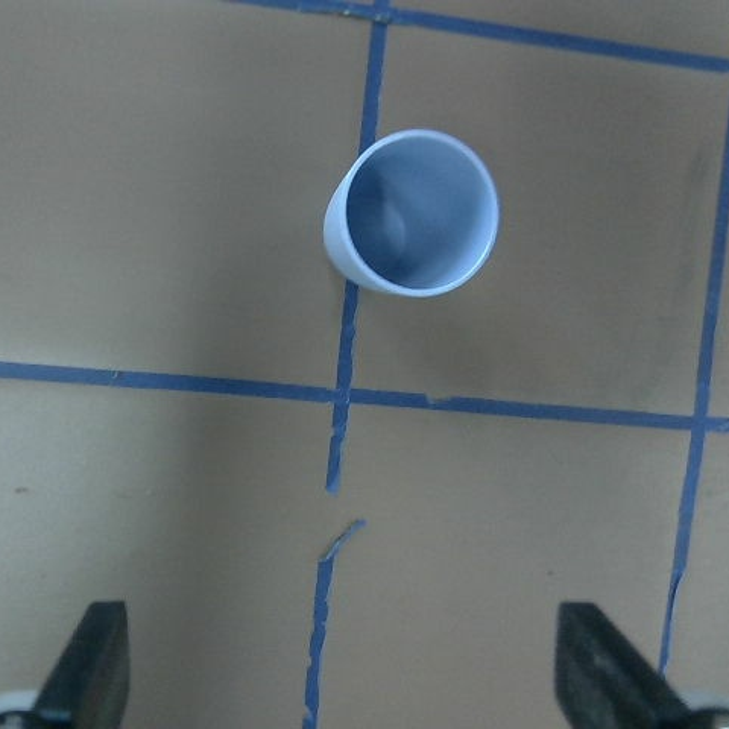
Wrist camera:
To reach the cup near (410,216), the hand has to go right.
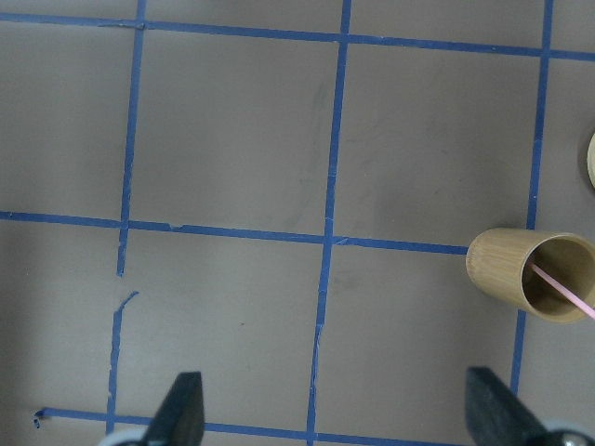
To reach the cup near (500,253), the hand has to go right.
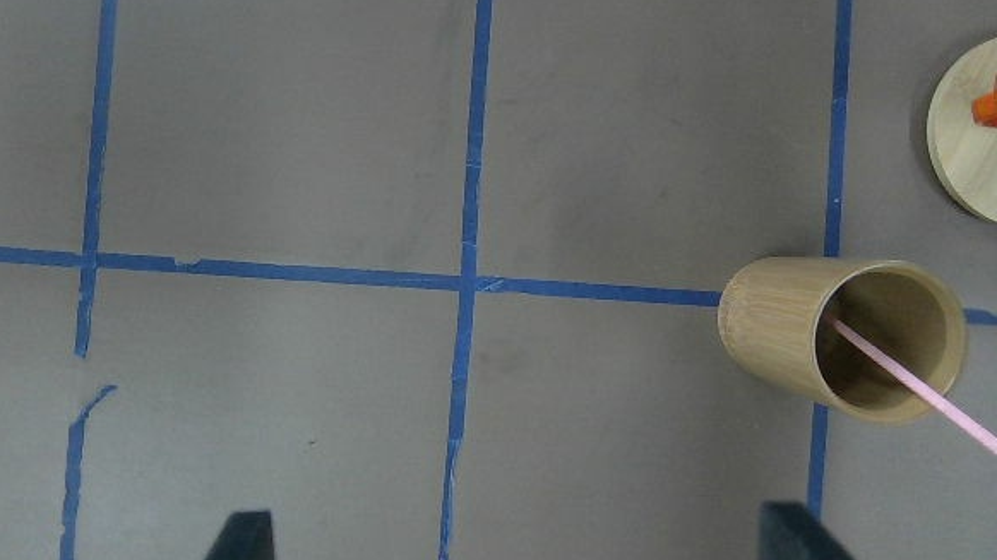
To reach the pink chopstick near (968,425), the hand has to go right.
